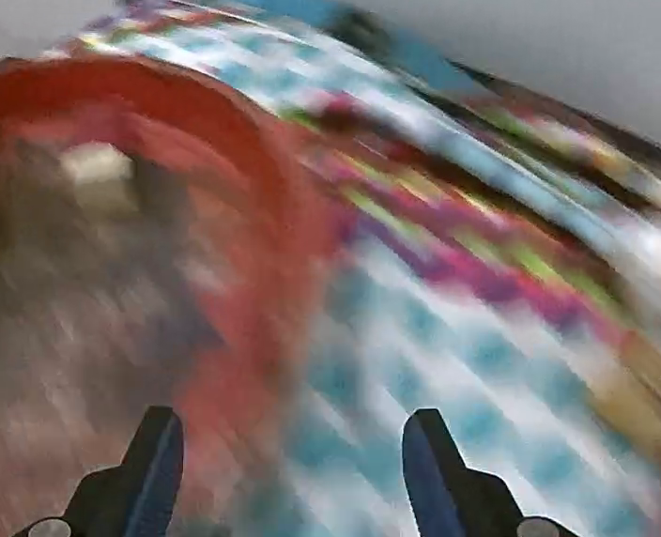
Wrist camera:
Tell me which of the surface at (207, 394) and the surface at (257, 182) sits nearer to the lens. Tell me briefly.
The surface at (207, 394) is closest.

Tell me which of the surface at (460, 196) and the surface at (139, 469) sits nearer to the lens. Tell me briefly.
The surface at (139, 469) is closest.

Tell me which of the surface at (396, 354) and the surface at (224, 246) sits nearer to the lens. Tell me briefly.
The surface at (396, 354) is closest.

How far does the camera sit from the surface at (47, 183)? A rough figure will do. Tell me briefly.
Somewhere near 29 cm.

